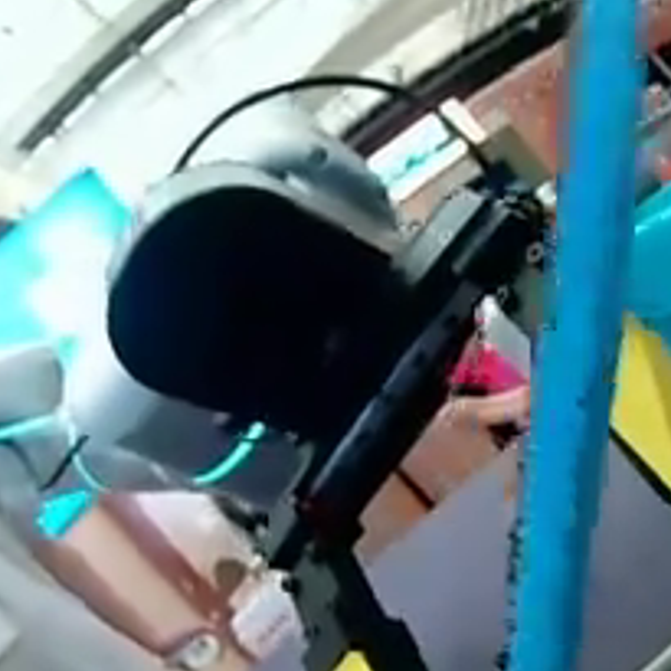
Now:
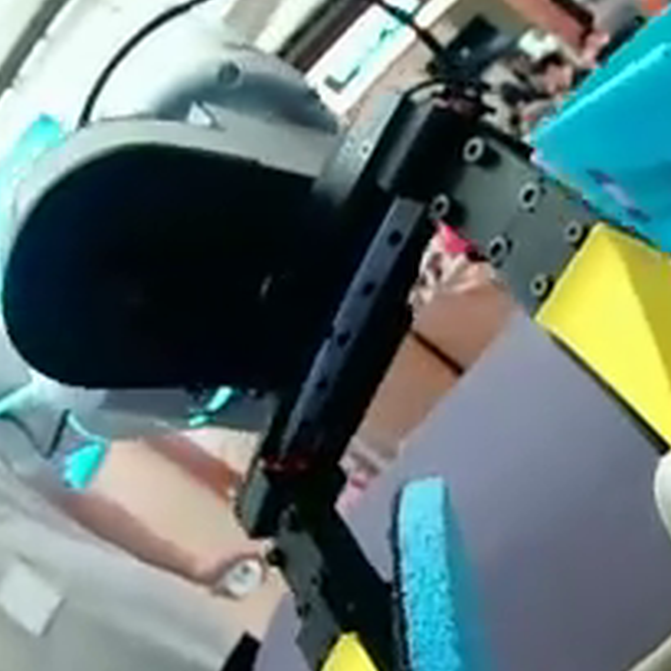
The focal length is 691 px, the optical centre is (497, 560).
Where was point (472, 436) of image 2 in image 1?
[446, 553]
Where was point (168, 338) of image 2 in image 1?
[241, 370]
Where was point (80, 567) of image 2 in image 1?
[40, 611]
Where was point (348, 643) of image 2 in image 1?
[354, 660]
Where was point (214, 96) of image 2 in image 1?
[305, 171]
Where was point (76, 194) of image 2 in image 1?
[195, 219]
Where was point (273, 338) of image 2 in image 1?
[324, 392]
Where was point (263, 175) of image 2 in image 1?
[351, 243]
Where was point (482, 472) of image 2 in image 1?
[454, 585]
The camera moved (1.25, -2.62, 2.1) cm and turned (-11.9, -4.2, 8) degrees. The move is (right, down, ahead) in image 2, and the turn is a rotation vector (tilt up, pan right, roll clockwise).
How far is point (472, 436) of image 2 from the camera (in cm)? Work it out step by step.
Same point in image 1: (446, 553)
Lens distortion: small
Without the rotation = (446, 553) rotated by (11.9, 4.2, -8) degrees = (486, 412)
Parallax in y = 412 − 436 = -24 px
Pixels from centre = 412 − 560 = -148 px
Depth = (focal length × move down − pixels from centre × move ahead) ÷ parallax = (691 × (-2.62) − (-148) × 2.1) ÷ (-24) = (-1810.42 − (-310.8)) ÷ (-24) = -1499.62 ÷ (-24) = 62.5 cm
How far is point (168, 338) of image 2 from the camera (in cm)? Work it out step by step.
Same point in image 1: (241, 370)
Lens distortion: too large to triangulate
Estimated depth ≈ 15.5 cm
